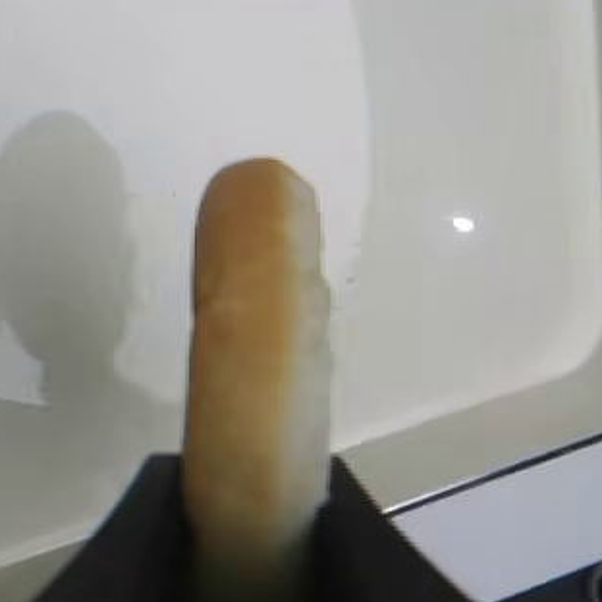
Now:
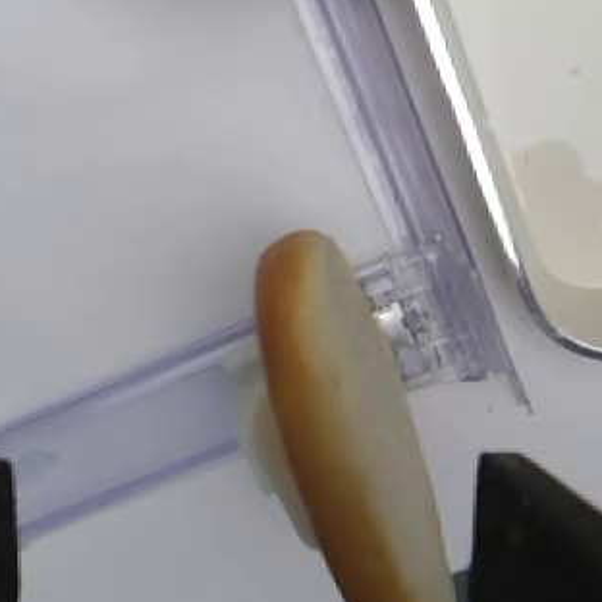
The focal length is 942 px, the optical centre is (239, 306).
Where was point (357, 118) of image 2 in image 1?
out of view
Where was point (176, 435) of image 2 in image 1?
out of view
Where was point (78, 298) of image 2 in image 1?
out of view
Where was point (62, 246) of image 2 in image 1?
out of view
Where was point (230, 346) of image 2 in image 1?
out of view
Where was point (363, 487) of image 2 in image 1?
out of view
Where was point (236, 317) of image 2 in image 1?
out of view
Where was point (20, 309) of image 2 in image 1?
out of view
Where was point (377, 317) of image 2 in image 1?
out of view
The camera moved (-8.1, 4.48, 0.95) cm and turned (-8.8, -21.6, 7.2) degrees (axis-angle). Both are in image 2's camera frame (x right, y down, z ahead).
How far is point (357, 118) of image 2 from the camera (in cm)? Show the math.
In image 1: out of view, so can't triangulate
Estimated depth ≈ 23.6 cm
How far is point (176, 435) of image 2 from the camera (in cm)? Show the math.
In image 1: out of view, so can't triangulate
Estimated depth ≈ 26.6 cm
